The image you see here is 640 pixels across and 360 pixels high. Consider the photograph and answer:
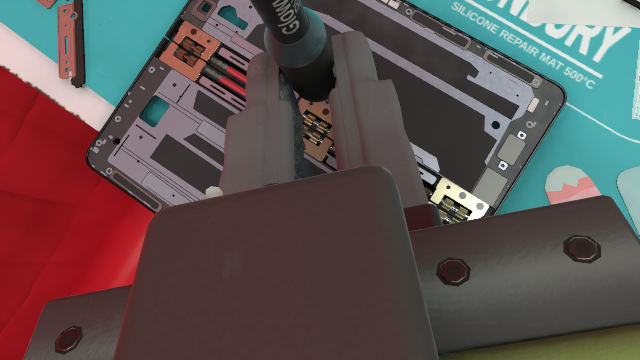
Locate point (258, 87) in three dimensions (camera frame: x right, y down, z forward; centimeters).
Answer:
(-1.7, -2.6, 13.2)

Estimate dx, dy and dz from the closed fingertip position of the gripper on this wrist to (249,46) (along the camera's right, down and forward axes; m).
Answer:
(-0.028, -0.024, 0.047)

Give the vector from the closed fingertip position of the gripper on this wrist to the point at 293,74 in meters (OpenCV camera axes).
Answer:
(-0.006, 0.004, -0.025)

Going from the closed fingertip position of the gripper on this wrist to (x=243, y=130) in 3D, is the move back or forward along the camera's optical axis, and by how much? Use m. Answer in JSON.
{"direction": "back", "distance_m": 0.035}

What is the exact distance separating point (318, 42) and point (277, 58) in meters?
0.01

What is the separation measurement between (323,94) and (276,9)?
0.179 ft

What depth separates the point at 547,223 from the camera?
70mm

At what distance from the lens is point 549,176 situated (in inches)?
7.32

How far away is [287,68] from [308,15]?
0.01m

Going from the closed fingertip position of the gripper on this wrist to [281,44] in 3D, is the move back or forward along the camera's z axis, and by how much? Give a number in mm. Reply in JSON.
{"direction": "back", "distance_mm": 39}

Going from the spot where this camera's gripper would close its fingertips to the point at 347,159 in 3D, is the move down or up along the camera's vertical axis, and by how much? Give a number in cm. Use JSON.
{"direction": "down", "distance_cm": 2.8}

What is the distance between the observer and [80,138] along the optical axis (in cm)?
73.1

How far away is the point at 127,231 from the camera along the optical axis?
969mm

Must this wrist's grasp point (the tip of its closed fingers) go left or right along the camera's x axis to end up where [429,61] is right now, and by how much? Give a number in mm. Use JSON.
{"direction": "right", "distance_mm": 46}

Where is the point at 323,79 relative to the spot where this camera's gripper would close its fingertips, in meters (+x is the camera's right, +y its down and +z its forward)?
(0.003, 0.003, -0.014)

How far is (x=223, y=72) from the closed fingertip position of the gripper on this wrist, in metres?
0.07

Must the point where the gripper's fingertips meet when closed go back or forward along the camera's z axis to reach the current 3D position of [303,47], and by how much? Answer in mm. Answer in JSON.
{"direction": "back", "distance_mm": 38}

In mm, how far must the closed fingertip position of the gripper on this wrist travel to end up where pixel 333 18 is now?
57

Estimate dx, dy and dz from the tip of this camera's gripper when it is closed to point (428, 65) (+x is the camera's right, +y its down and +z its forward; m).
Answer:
(0.045, -0.013, 0.037)

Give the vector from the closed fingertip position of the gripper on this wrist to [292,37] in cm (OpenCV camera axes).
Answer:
(-0.5, -0.1, -4.3)
